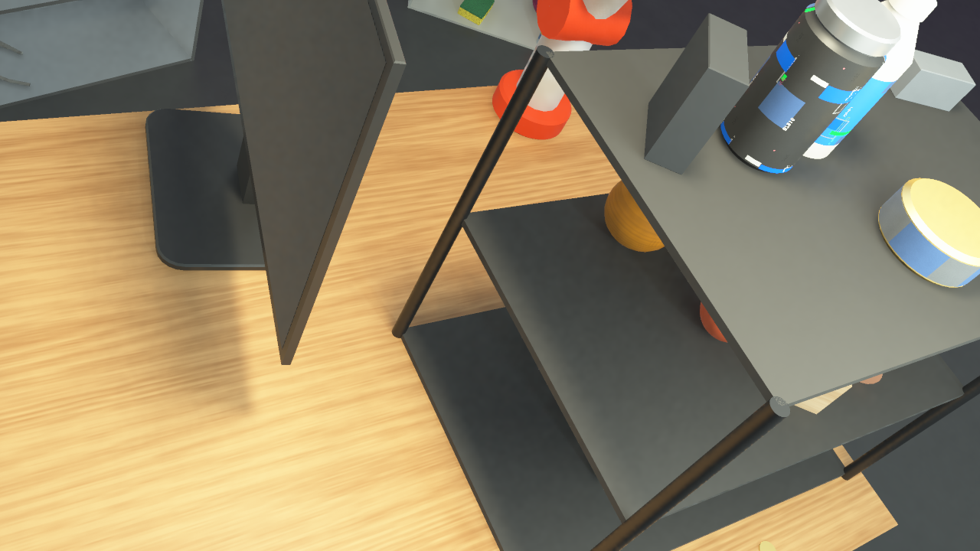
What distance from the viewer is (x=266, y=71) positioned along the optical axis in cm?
82.3

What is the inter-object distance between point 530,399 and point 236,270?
1.086 feet

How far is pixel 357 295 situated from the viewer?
3.163 ft

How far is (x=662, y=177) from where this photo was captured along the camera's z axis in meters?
0.64

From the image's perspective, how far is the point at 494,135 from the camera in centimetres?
73.6

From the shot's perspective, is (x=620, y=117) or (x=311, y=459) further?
(x=311, y=459)

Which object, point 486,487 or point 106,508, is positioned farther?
point 486,487

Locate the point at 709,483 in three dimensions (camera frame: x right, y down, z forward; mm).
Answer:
(177, 168, 732)

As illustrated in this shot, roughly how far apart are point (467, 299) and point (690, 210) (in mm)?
431

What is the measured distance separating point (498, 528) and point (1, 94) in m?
1.47

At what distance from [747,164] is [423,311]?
0.42m

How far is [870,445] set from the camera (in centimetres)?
209.8

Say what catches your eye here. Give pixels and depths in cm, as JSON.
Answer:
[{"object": "jar", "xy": [809, 81], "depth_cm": 61.8}, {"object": "box", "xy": [933, 82], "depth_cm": 82.7}]

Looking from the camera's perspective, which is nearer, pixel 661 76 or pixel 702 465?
pixel 702 465

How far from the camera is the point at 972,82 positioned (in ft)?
2.74

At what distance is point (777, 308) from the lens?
595 millimetres

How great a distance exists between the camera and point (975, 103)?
340.4 centimetres

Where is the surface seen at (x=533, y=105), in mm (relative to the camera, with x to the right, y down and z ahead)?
(58, -227, 1210)
